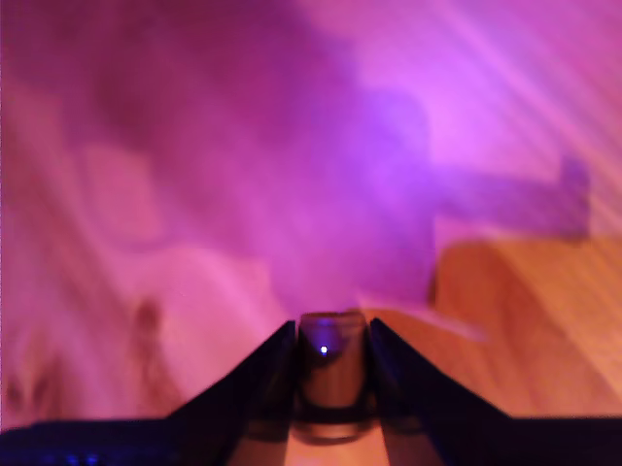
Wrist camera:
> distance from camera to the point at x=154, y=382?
Approximately 198 mm.
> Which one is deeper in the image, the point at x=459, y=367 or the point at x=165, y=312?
The point at x=165, y=312.
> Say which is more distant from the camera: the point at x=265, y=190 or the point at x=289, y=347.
The point at x=265, y=190.
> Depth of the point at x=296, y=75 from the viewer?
Approximately 158 mm.
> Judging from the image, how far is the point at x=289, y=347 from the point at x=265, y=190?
Approximately 75 mm.
